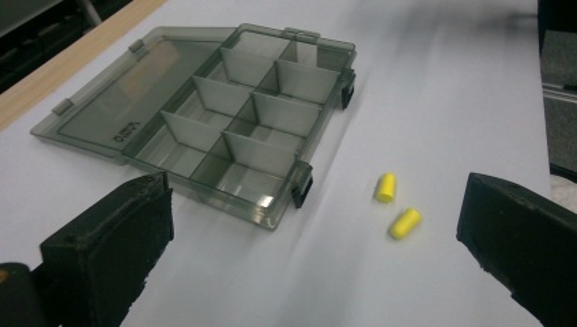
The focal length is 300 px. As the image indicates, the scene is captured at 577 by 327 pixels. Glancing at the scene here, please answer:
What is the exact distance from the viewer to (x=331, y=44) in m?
0.30

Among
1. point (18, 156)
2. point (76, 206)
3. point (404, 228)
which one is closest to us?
point (404, 228)

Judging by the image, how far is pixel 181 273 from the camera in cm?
21.4

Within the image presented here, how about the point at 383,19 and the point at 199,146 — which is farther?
the point at 383,19

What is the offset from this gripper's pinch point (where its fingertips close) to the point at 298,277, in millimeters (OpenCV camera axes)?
(-2, 73, 95)

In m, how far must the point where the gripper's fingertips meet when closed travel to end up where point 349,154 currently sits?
0.16

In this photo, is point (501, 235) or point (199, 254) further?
point (199, 254)

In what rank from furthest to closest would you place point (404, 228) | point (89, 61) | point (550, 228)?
point (89, 61), point (404, 228), point (550, 228)

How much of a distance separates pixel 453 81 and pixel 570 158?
1.06 meters

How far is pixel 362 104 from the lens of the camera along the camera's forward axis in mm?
301

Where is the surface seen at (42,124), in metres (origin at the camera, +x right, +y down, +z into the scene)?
(-0.251, -0.040, 0.299)

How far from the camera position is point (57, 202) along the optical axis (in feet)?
0.83

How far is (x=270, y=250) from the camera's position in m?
0.22

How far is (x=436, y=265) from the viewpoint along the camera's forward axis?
208 mm

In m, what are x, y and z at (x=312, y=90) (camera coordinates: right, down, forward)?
(0.024, -0.072, 0.293)

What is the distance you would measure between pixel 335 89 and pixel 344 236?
12.7 centimetres

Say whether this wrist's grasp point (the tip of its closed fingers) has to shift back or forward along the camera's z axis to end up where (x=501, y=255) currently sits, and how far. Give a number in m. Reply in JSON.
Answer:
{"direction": "back", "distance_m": 0.039}

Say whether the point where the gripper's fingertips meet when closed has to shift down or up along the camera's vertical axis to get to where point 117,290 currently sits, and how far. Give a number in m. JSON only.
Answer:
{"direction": "down", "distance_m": 0.020}

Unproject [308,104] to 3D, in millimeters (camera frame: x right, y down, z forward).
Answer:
(20, -61, 302)

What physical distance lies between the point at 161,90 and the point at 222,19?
0.509 feet

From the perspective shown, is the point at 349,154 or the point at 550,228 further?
the point at 349,154

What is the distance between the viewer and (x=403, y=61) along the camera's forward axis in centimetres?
33.6

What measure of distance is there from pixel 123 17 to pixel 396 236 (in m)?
0.49

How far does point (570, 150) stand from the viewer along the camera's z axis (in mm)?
1034

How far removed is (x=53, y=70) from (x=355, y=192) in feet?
1.39

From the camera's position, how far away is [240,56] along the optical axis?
0.30 meters

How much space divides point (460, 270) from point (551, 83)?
1.38 meters
